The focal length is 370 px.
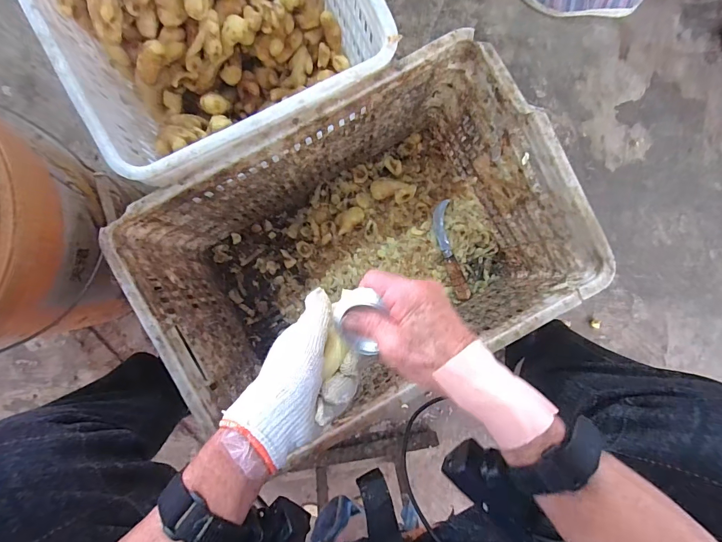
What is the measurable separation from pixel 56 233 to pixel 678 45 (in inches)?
43.77

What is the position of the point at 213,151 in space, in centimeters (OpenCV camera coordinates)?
(-16.8, -13.6, 41.8)

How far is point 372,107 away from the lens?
0.481m

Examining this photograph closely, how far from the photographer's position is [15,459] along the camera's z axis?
25.0 cm

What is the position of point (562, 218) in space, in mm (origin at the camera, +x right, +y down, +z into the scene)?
(256, -67, 468)

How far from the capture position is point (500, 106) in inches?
18.11

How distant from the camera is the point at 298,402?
282 millimetres

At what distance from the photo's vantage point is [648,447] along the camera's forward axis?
284mm

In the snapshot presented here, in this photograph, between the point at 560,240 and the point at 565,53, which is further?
the point at 565,53

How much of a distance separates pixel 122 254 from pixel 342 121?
312 millimetres

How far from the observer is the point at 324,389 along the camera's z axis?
12.17 inches

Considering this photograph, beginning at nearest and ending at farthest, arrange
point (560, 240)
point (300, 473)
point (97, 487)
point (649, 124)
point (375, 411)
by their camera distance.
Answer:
point (97, 487) < point (375, 411) < point (560, 240) < point (300, 473) < point (649, 124)

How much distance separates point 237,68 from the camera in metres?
0.581

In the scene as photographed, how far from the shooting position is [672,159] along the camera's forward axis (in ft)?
2.399

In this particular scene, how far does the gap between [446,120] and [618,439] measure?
0.504 m

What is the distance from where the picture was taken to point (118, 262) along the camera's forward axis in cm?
41.8

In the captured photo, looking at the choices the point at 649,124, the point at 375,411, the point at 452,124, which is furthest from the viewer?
the point at 649,124

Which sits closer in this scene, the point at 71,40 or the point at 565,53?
the point at 71,40

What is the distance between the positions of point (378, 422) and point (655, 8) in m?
0.989

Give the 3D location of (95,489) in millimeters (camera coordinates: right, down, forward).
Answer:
(-199, 164, 275)

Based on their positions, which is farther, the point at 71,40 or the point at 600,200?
the point at 600,200

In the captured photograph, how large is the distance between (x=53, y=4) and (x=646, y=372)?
79.5cm

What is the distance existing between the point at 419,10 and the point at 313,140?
1.505 feet
